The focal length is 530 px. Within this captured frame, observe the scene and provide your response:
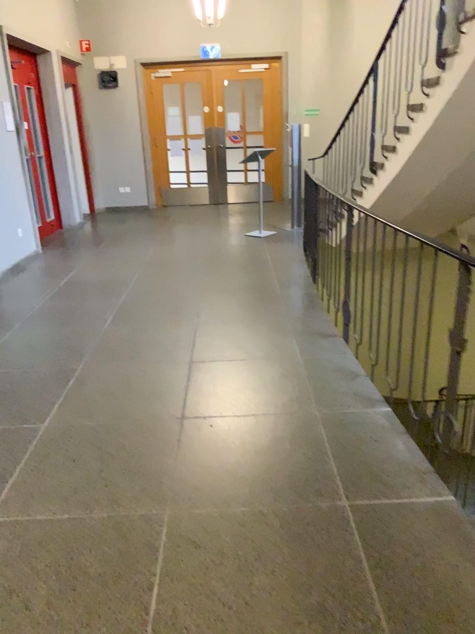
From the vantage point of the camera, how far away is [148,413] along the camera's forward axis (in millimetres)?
2738

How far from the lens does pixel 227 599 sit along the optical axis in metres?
1.64

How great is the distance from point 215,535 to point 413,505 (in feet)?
2.50

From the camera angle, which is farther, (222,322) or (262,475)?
(222,322)

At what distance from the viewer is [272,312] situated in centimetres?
414

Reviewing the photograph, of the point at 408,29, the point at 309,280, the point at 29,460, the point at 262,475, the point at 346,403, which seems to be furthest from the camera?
the point at 309,280

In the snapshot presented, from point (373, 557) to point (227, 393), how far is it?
1.30 metres

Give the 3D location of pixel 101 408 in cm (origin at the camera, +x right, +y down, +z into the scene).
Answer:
(-72, 53, 280)

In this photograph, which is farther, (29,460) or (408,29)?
(408,29)

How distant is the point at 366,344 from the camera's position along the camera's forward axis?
313 centimetres

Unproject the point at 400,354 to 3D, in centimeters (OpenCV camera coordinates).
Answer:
(81, 22, 261)

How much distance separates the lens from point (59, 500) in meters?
2.10

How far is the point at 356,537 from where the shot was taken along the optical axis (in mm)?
1856

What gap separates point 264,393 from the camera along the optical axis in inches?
114

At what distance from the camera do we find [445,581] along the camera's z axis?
1666 millimetres

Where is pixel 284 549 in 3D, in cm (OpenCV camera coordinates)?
(17, 83, 182)

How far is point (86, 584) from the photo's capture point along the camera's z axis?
67.0 inches

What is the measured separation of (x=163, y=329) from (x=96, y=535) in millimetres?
2066

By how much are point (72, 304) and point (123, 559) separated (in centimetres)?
298

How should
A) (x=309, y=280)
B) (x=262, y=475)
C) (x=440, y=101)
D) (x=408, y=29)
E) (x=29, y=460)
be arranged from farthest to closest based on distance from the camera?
1. (x=309, y=280)
2. (x=408, y=29)
3. (x=440, y=101)
4. (x=29, y=460)
5. (x=262, y=475)

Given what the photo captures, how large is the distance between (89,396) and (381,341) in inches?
64.6

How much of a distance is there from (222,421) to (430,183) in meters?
3.15
